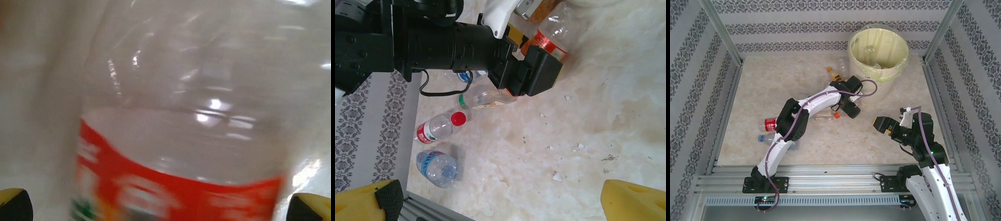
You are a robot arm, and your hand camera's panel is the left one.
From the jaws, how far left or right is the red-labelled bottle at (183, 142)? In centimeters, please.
right 1 centimeter
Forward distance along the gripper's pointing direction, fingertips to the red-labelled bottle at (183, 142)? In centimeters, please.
about 2 centimeters
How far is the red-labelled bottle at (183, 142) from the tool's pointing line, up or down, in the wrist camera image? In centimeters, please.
up 1 centimeter
